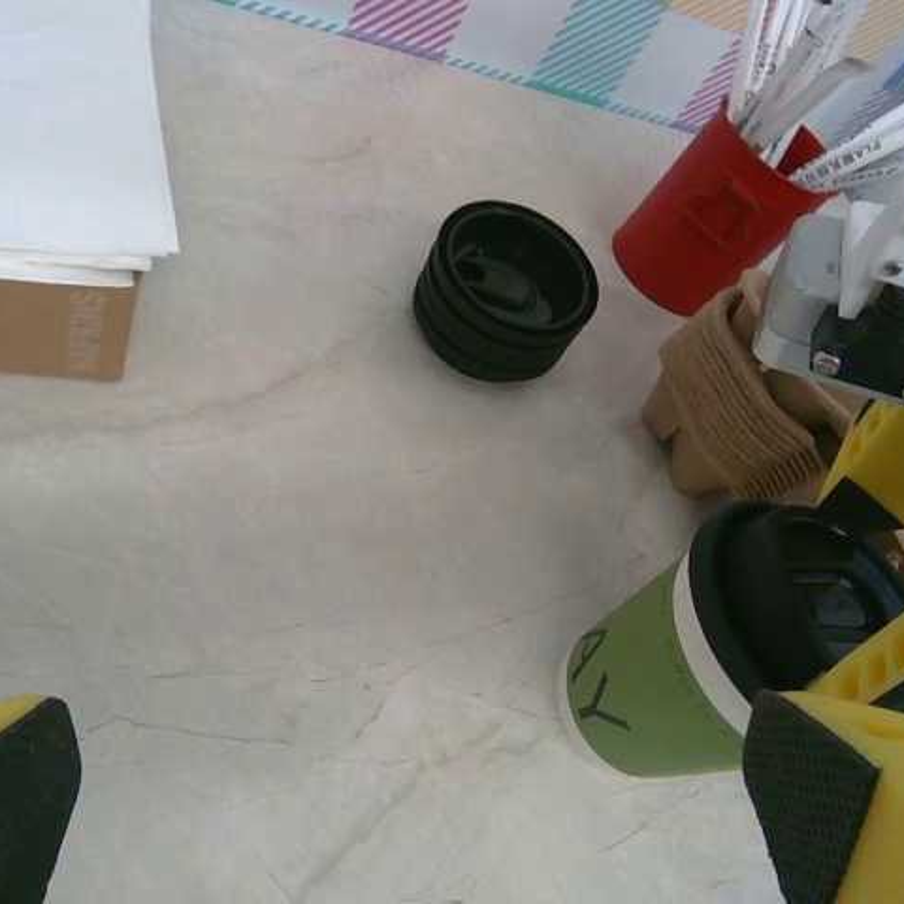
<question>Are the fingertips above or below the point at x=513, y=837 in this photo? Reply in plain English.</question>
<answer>The fingertips appear above the point at x=513, y=837 in the photo.</answer>
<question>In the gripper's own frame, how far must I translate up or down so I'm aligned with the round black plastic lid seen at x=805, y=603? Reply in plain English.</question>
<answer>It's 0.070 m down.</answer>
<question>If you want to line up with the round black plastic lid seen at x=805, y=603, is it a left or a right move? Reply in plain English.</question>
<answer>Pretty sure it's right.</answer>
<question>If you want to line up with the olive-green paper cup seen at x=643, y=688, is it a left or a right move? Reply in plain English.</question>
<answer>Pretty sure it's right.</answer>
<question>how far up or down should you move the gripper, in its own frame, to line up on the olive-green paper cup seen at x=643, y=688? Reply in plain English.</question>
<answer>You'd move 0.118 m down.</answer>
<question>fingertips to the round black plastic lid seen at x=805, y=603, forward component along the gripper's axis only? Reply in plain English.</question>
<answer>Looks like 0.117 m.</answer>
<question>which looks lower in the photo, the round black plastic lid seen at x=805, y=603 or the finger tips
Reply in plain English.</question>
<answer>The finger tips are lower in the photo.</answer>
